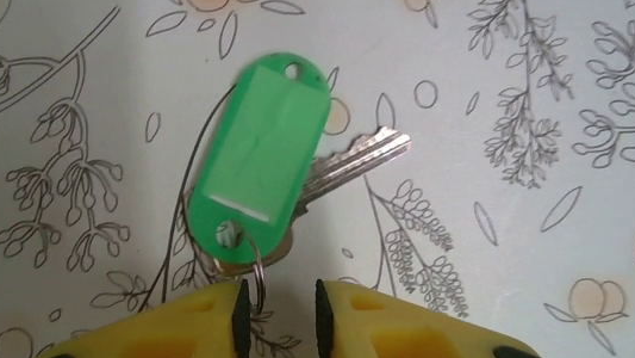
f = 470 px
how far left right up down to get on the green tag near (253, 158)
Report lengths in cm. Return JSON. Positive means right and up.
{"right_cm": -0.7, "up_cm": 2.1}

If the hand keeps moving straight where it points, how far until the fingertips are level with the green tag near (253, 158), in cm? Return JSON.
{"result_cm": 2.1}

